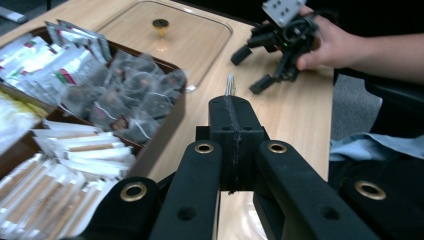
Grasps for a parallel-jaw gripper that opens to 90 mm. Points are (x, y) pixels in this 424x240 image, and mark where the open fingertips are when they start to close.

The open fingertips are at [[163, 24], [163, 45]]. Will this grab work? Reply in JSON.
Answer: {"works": true}

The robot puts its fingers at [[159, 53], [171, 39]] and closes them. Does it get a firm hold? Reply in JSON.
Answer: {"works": false, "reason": "finger_hits_object"}

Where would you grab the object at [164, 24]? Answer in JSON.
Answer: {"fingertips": [[143, 30], [180, 33]]}

